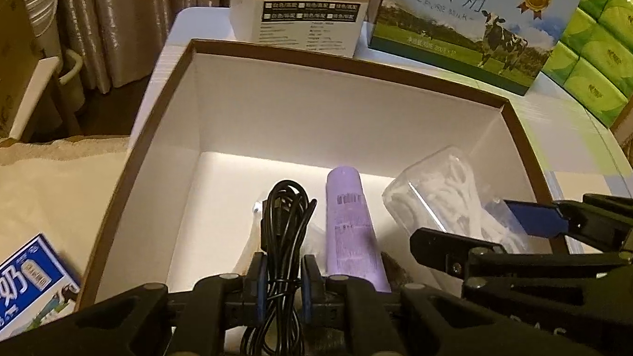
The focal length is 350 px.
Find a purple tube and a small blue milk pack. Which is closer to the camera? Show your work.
Purple tube: at (349, 226), depth ≈ 25.0 cm
Small blue milk pack: at (7, 300), depth ≈ 33.6 cm
Comparison: 25.0 < 33.6
Closer: purple tube
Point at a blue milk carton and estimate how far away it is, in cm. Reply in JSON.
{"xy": [472, 3], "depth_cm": 35.8}
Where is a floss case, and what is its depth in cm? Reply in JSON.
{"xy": [440, 184], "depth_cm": 17.5}
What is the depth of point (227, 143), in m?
0.29
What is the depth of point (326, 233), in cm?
25.6
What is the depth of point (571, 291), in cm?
7.8
